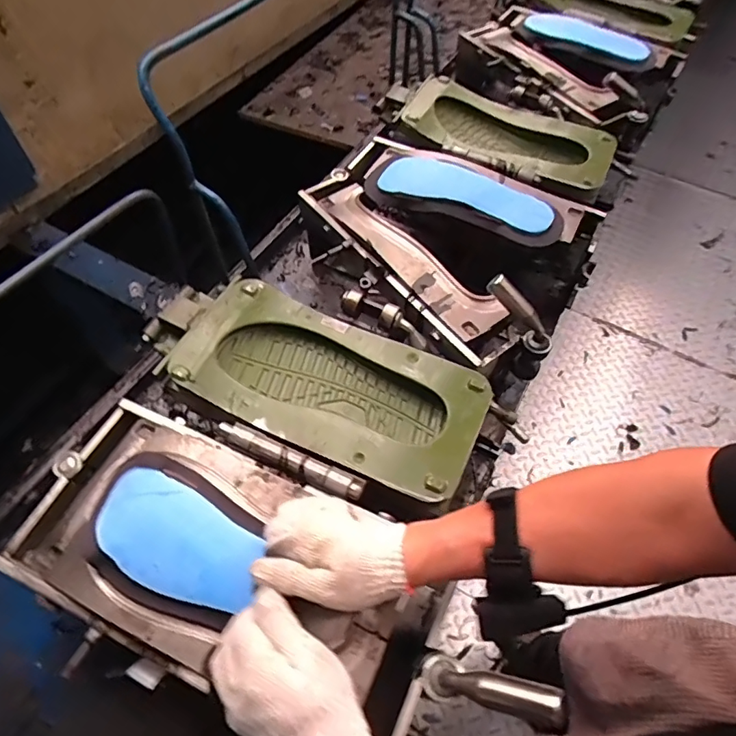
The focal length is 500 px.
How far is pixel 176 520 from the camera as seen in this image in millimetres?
458

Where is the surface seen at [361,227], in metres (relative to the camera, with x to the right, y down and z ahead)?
(-0.009, -0.198, 0.709)

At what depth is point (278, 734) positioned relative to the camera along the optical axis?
340mm

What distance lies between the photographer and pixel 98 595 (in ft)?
1.459

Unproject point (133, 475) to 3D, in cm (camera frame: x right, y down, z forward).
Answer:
(-22.3, 10.2, 48.4)

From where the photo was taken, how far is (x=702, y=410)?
1.576 meters

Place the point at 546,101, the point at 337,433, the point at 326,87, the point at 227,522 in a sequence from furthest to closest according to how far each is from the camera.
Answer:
the point at 326,87 → the point at 546,101 → the point at 337,433 → the point at 227,522

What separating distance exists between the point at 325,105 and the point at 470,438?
1.270 m

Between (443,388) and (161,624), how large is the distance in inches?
13.89

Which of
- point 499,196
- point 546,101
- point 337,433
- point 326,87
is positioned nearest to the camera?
point 337,433

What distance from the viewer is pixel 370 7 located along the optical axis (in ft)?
5.615

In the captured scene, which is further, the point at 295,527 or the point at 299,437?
the point at 299,437

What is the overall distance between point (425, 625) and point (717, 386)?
5.004 feet

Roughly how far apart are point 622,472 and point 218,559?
0.332 m

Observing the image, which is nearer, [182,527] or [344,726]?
[344,726]

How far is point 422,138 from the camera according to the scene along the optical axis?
0.835 meters

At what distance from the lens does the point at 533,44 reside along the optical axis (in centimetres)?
100.0

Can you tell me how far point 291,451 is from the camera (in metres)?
0.510

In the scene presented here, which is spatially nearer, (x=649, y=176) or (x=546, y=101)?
(x=546, y=101)

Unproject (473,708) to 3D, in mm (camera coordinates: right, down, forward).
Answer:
(230, 742, 1094)

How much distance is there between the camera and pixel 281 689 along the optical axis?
341 mm

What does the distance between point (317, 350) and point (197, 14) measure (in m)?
0.941

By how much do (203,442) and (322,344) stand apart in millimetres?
184
